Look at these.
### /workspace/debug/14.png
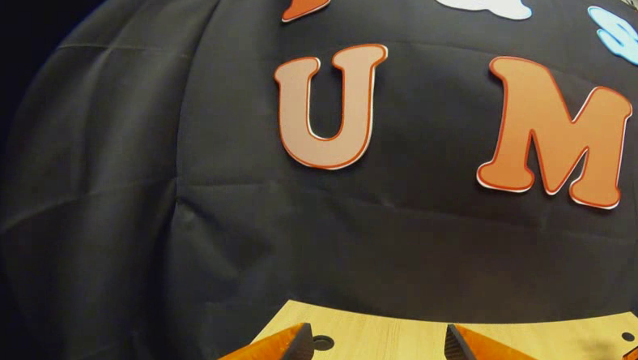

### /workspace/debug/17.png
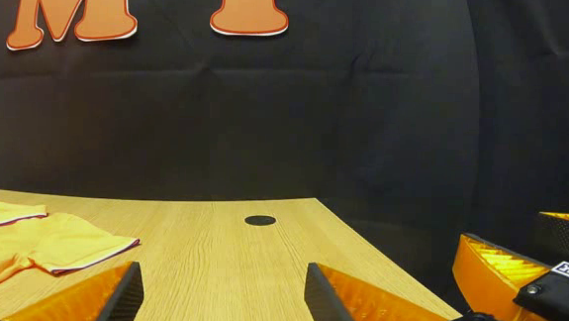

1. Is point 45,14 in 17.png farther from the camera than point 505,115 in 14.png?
Yes
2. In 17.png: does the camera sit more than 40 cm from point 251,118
Yes
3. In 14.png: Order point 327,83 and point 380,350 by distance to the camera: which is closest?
Point 380,350
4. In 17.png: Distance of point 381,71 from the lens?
About 63.5 cm
